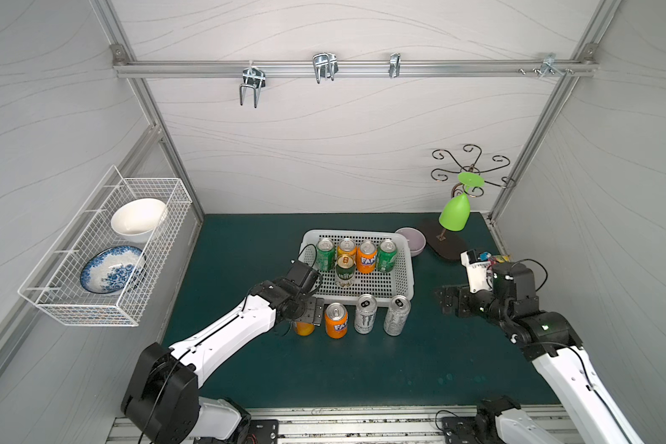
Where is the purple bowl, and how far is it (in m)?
(416, 239), 1.121 m
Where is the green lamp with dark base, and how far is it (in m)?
(445, 239), 1.154 m
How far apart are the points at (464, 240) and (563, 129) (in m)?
0.45
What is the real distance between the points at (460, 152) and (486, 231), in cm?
39.6
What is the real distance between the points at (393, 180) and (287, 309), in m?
0.78
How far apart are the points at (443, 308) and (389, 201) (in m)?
0.65
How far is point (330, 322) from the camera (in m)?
0.84
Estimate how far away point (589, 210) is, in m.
0.82
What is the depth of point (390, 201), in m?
1.25
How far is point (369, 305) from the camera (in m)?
0.83
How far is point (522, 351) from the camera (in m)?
0.53
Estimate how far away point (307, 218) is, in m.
1.25
